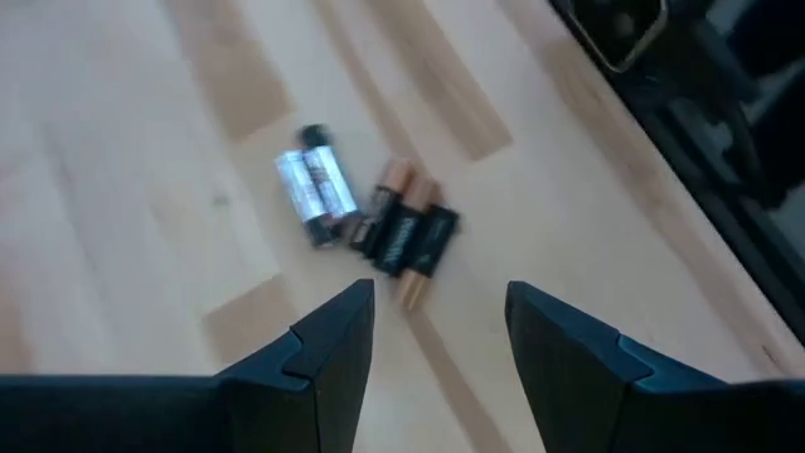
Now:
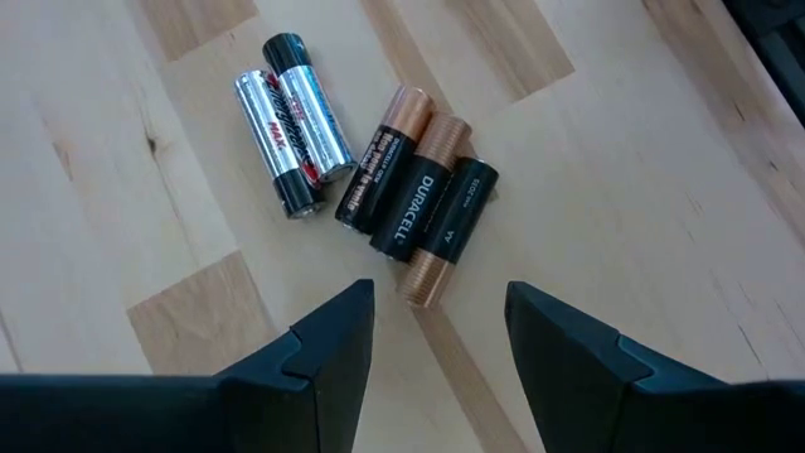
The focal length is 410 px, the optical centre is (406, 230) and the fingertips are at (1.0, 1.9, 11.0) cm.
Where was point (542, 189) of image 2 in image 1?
[492, 225]
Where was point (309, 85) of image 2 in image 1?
[329, 159]
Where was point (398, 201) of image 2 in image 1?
[390, 235]
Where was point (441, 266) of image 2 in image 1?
[420, 280]
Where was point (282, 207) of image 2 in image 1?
[310, 242]
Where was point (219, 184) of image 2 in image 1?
[266, 227]
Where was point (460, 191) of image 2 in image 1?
[432, 227]
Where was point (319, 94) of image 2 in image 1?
[335, 165]
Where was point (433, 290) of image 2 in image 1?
[414, 297]
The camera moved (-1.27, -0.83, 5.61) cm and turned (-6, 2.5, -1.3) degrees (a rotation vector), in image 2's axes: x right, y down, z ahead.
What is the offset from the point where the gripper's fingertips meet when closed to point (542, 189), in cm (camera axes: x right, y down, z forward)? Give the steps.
Match in image 1: (492, 225)
Lens distortion: small
Without the rotation = (492, 225) rotated by (6, -2.5, 1.3) degrees = (475, 184)
Shift in x = 475 - 542 = -67 px
Pixels from centre = 475 - 406 = 69 px
Depth = (focal length * move right - pixels from centre * move ahead) / shift = (410 * (-1.27) - 69 * 5.61) / (-67) = (-520.7 - 387.09) / (-67) = -907.79 / (-67) = 13.5 cm
Right of the camera = (x - centre x) * depth / focal length = (542 - 406) * 13.5 / 410 = 4.5 cm
Down from the camera = (y - centre y) * depth / focal length = (189 - 230) * 13.5 / 410 = -1.4 cm
Offset = (right, down, depth) - fingertips = (4.5, -1.4, 13.5) - (1.0, 1.9, 11.0) = (3.5, -3.3, 2.5) cm
Would closing now pinch that exact spot? no
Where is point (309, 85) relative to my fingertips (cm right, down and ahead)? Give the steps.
Match in image 1: (329, 159)
Lens distortion: small
Without the rotation = (329, 159) rotated by (6, -2.5, 1.3) degrees = (310, 111)
Shift in y = 111 - 85 = 26 px
Pixels from centre = 111 - 230 = -119 px
Depth = (focal length * move down - pixels from centre * move ahead) / shift = (410 * (-0.83) - (-119) * 5.61) / 26 = (-340.3 - (-667.59)) / 26 = 327.29 / 26 = 12.6 cm
Right of the camera = (x - centre x) * depth / focal length = (309 - 406) * 12.6 / 410 = -3.0 cm
Down from the camera = (y - centre y) * depth / focal length = (85 - 230) * 12.6 / 410 = -4.5 cm
Offset = (right, down, depth) - fingertips = (-3.0, -4.5, 12.6) - (1.0, 1.9, 11.0) = (-4.0, -6.4, 1.6) cm
Would closing now pinch that exact spot? no
